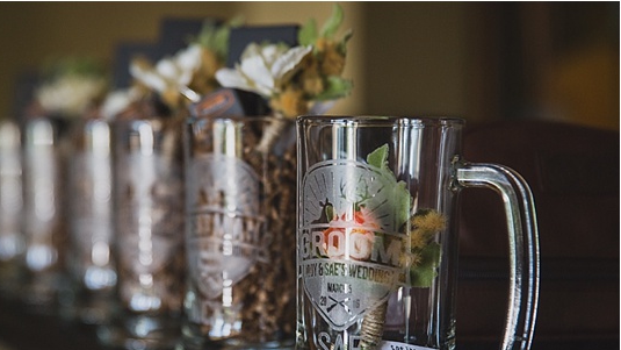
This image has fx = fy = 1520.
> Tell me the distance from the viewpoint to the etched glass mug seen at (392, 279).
Close to 26.8 inches.
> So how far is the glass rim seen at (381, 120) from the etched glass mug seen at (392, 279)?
~2.8 inches
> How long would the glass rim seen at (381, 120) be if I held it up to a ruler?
Roughly 3.0 inches at its longest.
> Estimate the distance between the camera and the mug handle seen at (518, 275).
Around 27.4 inches.
